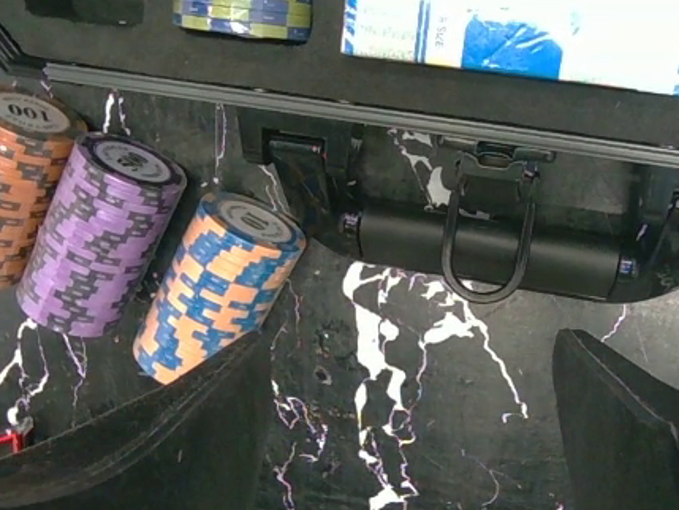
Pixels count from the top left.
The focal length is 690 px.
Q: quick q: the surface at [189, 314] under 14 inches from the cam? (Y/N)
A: Y
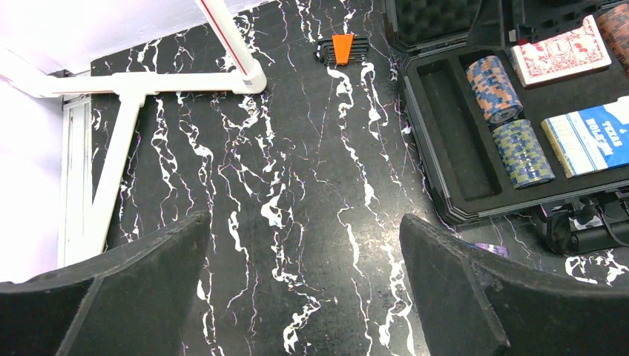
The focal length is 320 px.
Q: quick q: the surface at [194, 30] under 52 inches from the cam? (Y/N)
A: Y
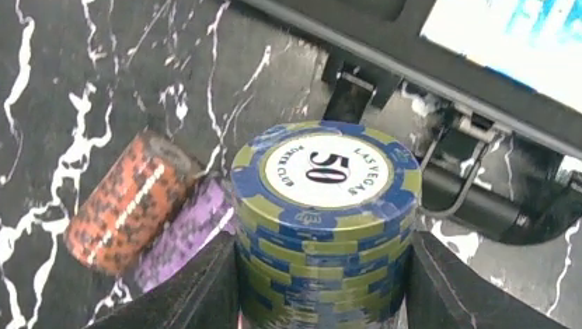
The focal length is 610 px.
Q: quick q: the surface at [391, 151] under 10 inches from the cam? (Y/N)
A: Y
